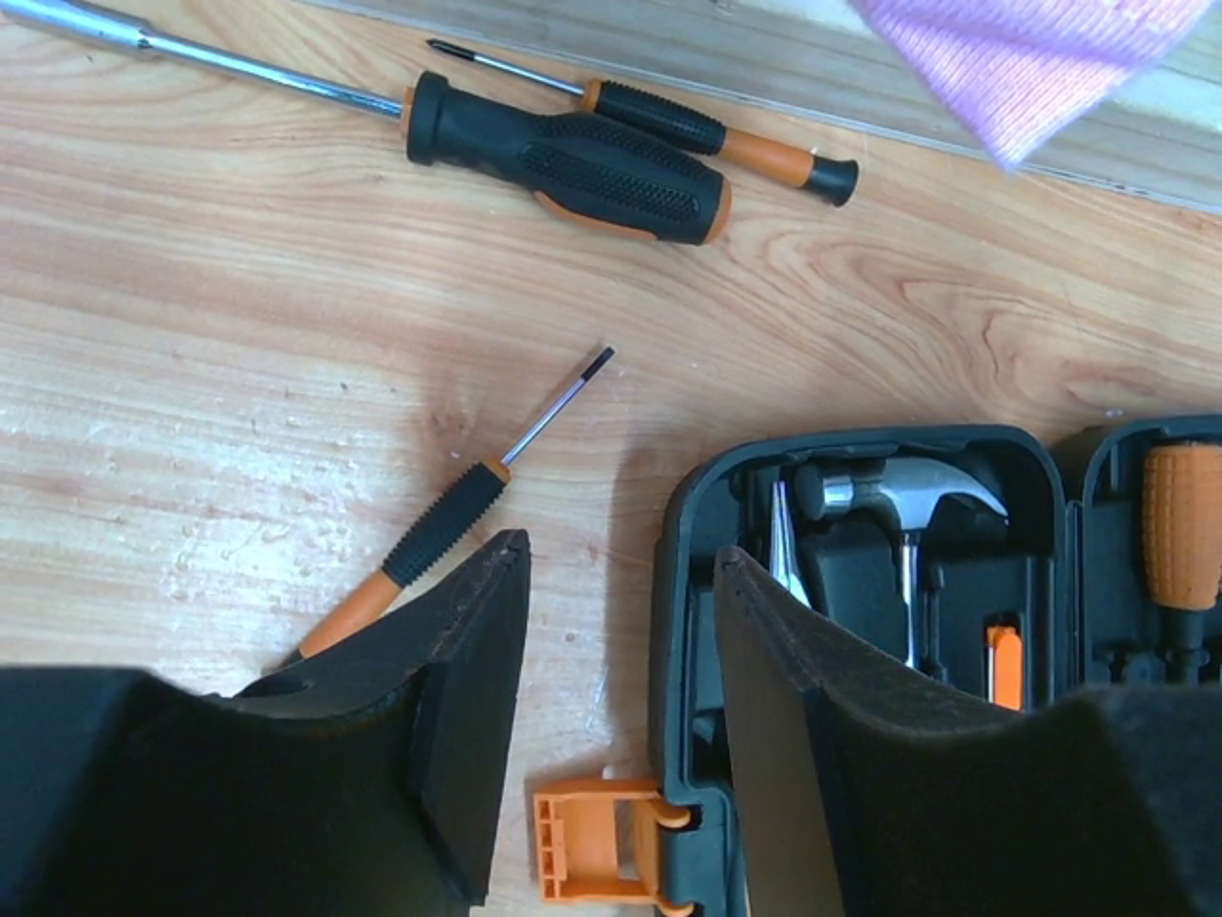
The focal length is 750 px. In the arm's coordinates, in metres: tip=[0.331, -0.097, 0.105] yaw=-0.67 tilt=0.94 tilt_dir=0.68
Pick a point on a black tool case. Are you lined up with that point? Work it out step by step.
Black tool case: at (1054, 574)
Going straight down, the gripper lands at: (541, 531)
Offset right in the picture ~ 0.174 m
Offset up in the picture ~ -0.012 m
Picture right, in the arm's axes = (cos(yaw), sin(yaw)) = (cos(-0.67), sin(-0.67)) = (0.784, -0.621)
Picture up, in the arm's axes = (-sin(yaw), cos(yaw)) = (0.621, 0.784)
Move = offset right * picture right + offset up * picture up = 0.174 * (0.784, -0.621) + (-0.012) * (0.621, 0.784) = (0.129, -0.117) m
Target = tip + move = (0.331, -0.097) + (0.129, -0.117) = (0.460, -0.214) m
Distance to move = sqrt(0.129**2 + (-0.117)**2) = 0.174 m
Lined up (within 0.02 m)? 0.174 >= 0.02, so no
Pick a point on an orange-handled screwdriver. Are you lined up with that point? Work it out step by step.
Orange-handled screwdriver: at (673, 123)
Going straight down, the gripper lands at: (541, 531)
Offset right in the picture ~ 0.036 m
Offset up in the picture ~ 0.129 m
Picture right, in the arm's axes = (cos(yaw), sin(yaw)) = (cos(-0.67), sin(-0.67)) = (0.784, -0.621)
Picture up, in the arm's axes = (-sin(yaw), cos(yaw)) = (0.621, 0.784)
Move = offset right * picture right + offset up * picture up = 0.036 * (0.784, -0.621) + 0.129 * (0.621, 0.784) = (0.108, 0.079) m
Target = tip + move = (0.331, -0.097) + (0.108, 0.079) = (0.439, -0.018) m
Distance to move = sqrt(0.108**2 + 0.079**2) = 0.134 m
Lined up (within 0.02 m)? 0.134 >= 0.02, so no
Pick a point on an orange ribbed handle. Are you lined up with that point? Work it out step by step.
Orange ribbed handle: at (1180, 507)
Going straight down, the gripper lands at: (541, 531)
Offset right in the picture ~ 0.236 m
Offset up in the picture ~ 0.011 m
Picture right, in the arm's axes = (cos(yaw), sin(yaw)) = (cos(-0.67), sin(-0.67)) = (0.784, -0.621)
Picture up, in the arm's axes = (-sin(yaw), cos(yaw)) = (0.621, 0.784)
Move = offset right * picture right + offset up * picture up = 0.236 * (0.784, -0.621) + 0.011 * (0.621, 0.784) = (0.192, -0.138) m
Target = tip + move = (0.331, -0.097) + (0.192, -0.138) = (0.523, -0.235) m
Distance to move = sqrt(0.192**2 + (-0.138)**2) = 0.236 m
Lined up (within 0.02 m)? 0.236 >= 0.02, so no
